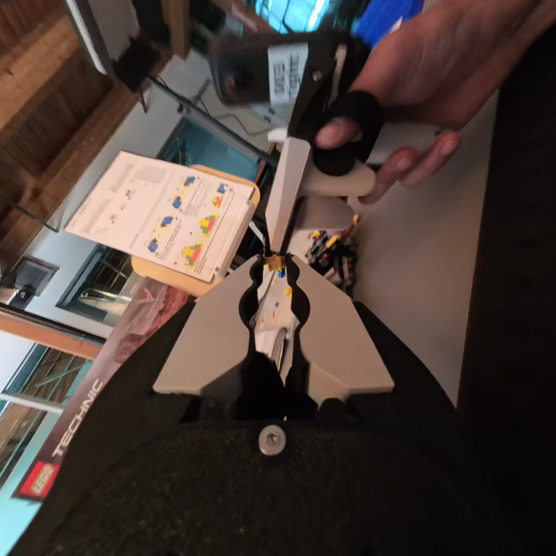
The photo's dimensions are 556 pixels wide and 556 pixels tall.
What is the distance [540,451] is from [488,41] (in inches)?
8.21

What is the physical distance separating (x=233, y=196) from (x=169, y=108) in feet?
15.290

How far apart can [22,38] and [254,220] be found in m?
3.008

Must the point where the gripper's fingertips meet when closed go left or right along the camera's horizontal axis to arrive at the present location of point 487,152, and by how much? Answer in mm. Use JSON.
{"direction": "right", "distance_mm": 165}

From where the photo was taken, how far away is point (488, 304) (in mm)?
122

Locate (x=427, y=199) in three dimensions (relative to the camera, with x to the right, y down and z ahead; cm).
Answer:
(14.2, -7.5, 22.2)

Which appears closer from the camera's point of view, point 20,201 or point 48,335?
point 48,335

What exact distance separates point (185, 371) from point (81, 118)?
4.978 m

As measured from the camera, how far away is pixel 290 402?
0.833ft

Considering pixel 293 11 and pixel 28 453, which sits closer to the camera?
pixel 28 453

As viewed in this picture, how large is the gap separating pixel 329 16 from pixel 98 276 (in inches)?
235.07

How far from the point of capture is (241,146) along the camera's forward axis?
14.951 feet

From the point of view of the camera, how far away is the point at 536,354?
9.6cm

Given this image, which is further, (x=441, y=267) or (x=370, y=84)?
(x=441, y=267)

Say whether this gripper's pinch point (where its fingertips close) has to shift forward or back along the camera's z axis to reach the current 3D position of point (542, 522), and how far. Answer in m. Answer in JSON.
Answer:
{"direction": "back", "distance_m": 0.076}

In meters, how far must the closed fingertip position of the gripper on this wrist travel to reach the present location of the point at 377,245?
0.157

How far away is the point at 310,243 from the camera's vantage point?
0.457 metres

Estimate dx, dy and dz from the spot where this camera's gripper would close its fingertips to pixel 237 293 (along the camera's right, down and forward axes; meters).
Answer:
(-0.017, 0.021, -0.054)

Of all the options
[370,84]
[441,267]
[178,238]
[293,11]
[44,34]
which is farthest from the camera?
[293,11]

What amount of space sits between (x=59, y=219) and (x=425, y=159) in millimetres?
4476

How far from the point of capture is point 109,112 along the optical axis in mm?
3587

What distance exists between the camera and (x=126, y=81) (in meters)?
0.697

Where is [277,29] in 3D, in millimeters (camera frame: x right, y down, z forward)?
(-3, -4499, 4221)

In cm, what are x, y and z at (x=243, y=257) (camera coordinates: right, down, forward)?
(-34.9, -21.1, 237.3)

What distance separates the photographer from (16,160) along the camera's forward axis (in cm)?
283.6

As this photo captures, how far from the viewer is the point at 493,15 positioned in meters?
0.128

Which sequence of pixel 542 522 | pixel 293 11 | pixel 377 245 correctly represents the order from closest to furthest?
pixel 542 522 < pixel 377 245 < pixel 293 11
